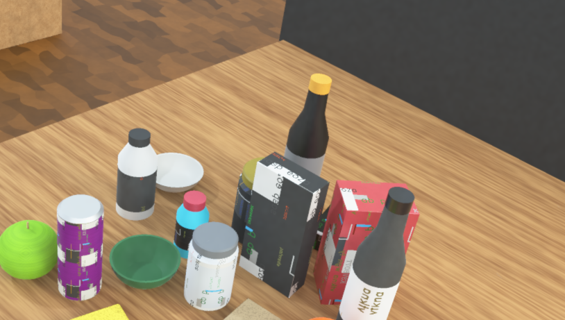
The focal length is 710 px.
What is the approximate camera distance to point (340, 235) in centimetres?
88.3

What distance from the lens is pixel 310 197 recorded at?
2.810 ft

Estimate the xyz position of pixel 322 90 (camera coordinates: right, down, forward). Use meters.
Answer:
(0.056, -0.097, 0.984)

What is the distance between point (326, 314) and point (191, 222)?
217mm

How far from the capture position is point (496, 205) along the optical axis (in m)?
1.218

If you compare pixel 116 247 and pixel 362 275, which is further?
pixel 116 247

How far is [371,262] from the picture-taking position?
2.677ft

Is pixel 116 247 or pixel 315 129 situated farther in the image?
pixel 315 129

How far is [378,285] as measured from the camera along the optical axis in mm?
826

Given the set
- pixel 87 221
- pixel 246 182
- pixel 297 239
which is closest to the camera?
pixel 87 221

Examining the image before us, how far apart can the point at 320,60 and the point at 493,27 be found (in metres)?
0.413

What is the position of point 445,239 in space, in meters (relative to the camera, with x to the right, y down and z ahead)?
(0.257, 0.126, 1.114)

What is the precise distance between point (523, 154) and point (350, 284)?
646 mm

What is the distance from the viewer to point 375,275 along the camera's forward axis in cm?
81.9

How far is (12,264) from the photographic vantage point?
86.3 cm

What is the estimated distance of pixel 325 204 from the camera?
1138 mm

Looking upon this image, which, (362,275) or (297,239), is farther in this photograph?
(297,239)

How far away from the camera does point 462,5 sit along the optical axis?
1.323m

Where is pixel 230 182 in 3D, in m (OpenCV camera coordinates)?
(-0.084, 0.036, 1.145)

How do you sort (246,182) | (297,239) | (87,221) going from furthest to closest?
(246,182)
(297,239)
(87,221)

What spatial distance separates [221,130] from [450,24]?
1.592ft

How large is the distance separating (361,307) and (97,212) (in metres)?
0.333

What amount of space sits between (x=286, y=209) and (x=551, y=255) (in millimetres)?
494
